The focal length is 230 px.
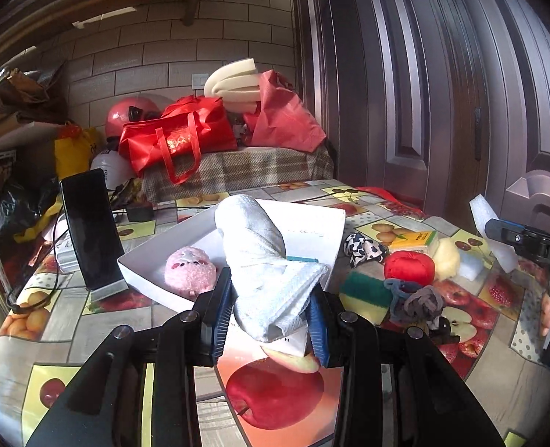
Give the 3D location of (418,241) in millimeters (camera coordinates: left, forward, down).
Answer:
(-204, 276, 26)

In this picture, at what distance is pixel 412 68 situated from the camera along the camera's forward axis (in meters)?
0.593

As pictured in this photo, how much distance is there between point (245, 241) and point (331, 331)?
6.1 centimetres

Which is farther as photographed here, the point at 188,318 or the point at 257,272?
the point at 257,272

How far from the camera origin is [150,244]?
29.2cm

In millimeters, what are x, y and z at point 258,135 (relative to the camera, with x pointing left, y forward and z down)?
(59, 800, -330)

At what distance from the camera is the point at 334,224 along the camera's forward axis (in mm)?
411

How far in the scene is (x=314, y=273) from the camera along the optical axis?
0.332ft

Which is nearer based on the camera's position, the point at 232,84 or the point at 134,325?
the point at 134,325

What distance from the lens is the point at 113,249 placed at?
249 millimetres

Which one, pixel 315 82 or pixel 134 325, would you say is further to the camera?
pixel 315 82

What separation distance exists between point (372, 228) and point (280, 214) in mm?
191

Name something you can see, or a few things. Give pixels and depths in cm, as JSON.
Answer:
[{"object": "cluttered table", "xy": [122, 318], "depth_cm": 19.6}, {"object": "white cloth", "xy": [266, 271], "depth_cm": 10.4}]

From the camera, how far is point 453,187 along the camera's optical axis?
48.8cm

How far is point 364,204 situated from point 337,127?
0.450 metres

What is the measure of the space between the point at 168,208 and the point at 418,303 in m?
0.568

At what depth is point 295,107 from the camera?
0.776 m

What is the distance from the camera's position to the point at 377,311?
19.3 cm
